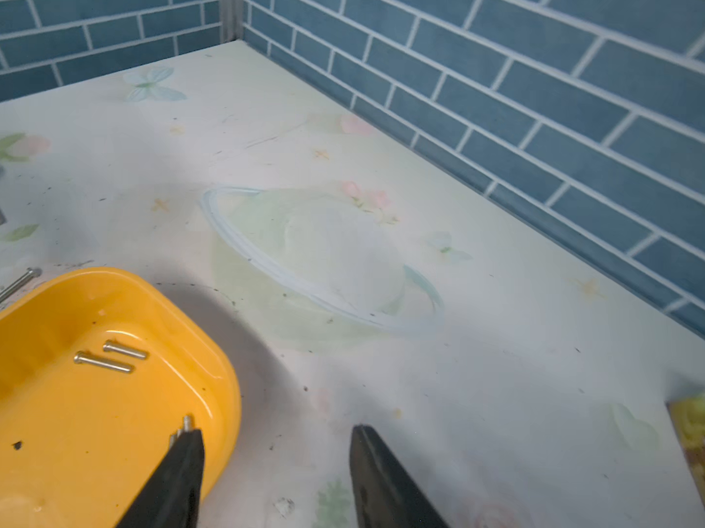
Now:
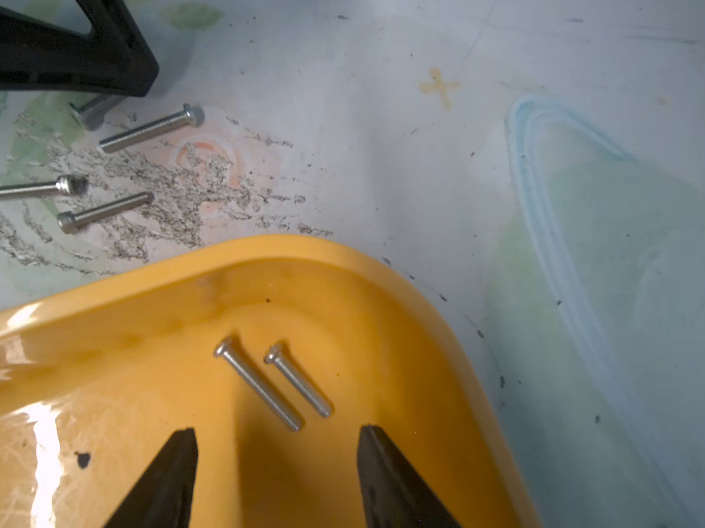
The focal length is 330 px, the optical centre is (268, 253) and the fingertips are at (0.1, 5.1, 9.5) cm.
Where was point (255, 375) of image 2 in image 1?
[99, 359]
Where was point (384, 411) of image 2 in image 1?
[172, 341]
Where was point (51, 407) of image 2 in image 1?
out of view
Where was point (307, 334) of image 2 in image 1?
[123, 330]
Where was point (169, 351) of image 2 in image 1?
[52, 372]
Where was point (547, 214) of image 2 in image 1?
[231, 228]
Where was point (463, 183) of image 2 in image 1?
[186, 235]
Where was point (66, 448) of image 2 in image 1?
[5, 443]
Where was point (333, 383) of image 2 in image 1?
[144, 345]
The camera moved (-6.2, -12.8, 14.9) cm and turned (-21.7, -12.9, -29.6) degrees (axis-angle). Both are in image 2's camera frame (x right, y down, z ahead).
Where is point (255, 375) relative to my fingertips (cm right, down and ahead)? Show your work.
In image 1: (99, 359)
Lens distortion: small
With the camera's turn undone = (99, 359) rotated by (21.7, 12.9, 29.6) degrees = (186, 162)
Parallax in y = 162 - 375 = -213 px
Pixels from centre = 162 - 253 = -91 px
Depth = (focal length × move down - pixels from centre × move ahead) / parallax = (330 × (-12.8) - (-91) × 14.9) / (-213) = (-4224 - (-1355.9)) / (-213) = -2868.1 / (-213) = 13.5 cm
Right of the camera ≈ -0.6 cm
Down from the camera ≈ 4.6 cm
From the fingertips = (right, down, depth) - fingertips = (-0.6, 4.6, 13.5) - (0.1, 5.1, 9.5) = (-0.7, -0.5, 4.0) cm
Is that point where the fingertips would close? no
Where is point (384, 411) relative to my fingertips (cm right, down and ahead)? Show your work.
In image 1: (172, 341)
Lens distortion: small
With the camera's turn undone = (172, 341) rotated by (21.7, 12.9, 29.6) degrees = (249, 180)
Parallax in y = 180 - 411 = -231 px
Pixels from centre = 180 - 253 = -73 px
Depth = (focal length × move down - pixels from centre × move ahead) / parallax = (330 × (-12.8) - (-73) × 14.9) / (-231) = (-4224 - (-1087.7)) / (-231) = -3136.3 / (-231) = 13.6 cm
Right of the camera ≈ 4.7 cm
Down from the camera ≈ 6.0 cm
From the fingertips = (right, down, depth) - fingertips = (4.7, 6.0, 13.6) - (0.1, 5.1, 9.5) = (4.6, 0.9, 4.1) cm
Is that point where the fingertips would close? no
